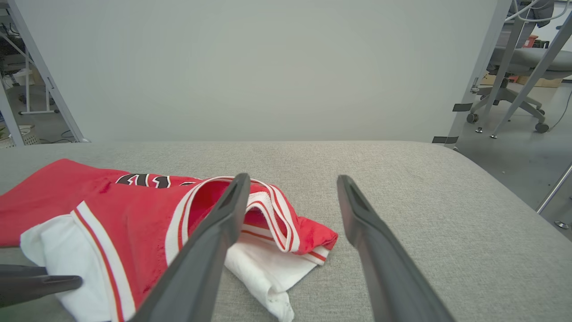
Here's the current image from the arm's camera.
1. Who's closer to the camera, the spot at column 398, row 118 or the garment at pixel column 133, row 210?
the garment at pixel column 133, row 210
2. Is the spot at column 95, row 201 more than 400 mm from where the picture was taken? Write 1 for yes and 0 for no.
0
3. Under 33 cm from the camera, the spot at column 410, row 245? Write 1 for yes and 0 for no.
1
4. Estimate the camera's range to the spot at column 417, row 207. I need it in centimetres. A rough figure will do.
27 cm
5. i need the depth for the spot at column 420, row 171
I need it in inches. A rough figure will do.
13 in
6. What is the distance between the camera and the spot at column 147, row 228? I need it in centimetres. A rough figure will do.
19 cm
